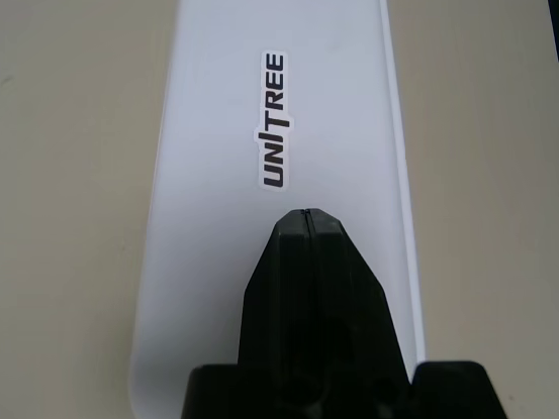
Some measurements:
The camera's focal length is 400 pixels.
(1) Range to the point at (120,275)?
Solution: About 12.1 cm from the camera.
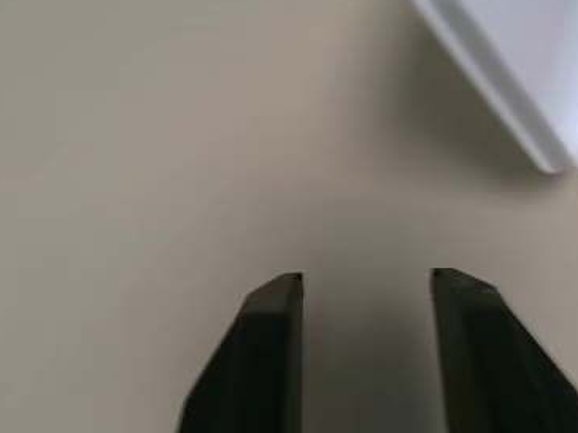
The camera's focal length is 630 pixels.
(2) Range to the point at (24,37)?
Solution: About 22.5 cm from the camera.
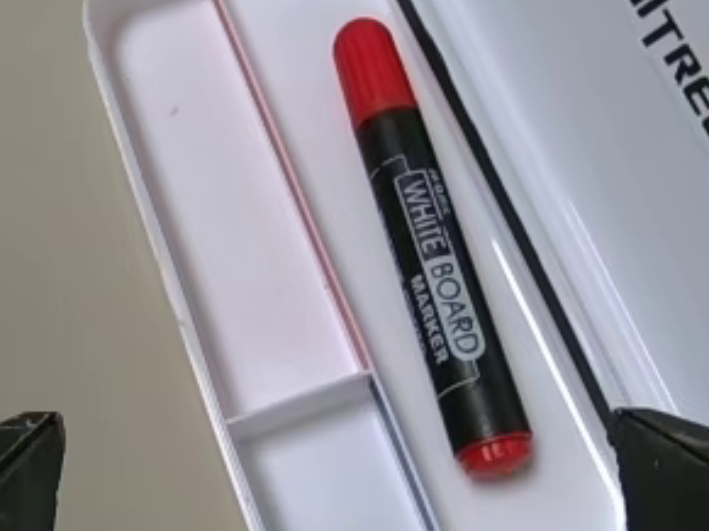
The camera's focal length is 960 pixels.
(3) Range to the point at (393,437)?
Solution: About 22.3 cm from the camera.
